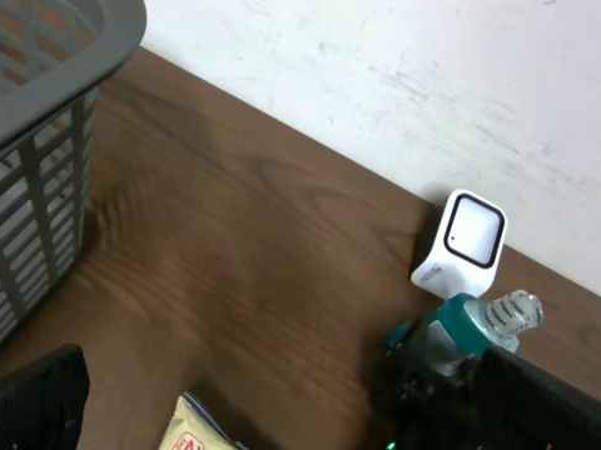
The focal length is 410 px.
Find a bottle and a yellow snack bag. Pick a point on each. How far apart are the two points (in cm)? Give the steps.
Bottle: at (471, 325), depth ~ 36.1 cm
Yellow snack bag: at (193, 433), depth ~ 32.0 cm
Difference in the image plane ~ 25.1 cm
Depth difference = 36.1 - 32.0 = 4.1 cm
Distance = sqrt(difference in the image plane**2 + depth difference**2) = sqrt(25.1**2 + 4.1**2) = 25.4 cm
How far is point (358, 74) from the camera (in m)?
0.52
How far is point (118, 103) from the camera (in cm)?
53.2
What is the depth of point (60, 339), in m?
0.37
